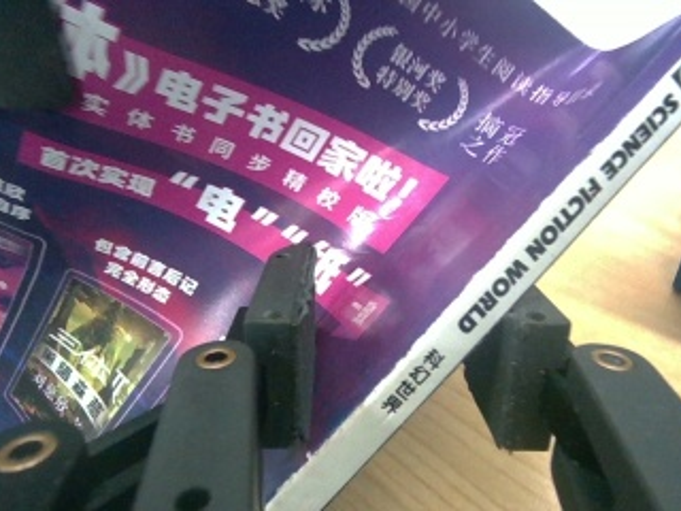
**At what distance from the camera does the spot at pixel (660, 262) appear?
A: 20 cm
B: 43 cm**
A: 20 cm

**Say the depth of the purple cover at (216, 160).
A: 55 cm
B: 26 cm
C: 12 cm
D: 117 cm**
C: 12 cm

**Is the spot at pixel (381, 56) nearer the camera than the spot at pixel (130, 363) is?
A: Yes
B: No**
A: Yes

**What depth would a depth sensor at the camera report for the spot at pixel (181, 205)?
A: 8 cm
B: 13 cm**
B: 13 cm

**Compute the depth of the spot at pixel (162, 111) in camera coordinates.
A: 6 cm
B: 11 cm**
B: 11 cm

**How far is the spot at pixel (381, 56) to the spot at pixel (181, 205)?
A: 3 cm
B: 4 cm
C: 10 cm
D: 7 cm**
D: 7 cm

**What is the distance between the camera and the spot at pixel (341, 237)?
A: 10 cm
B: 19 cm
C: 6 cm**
A: 10 cm

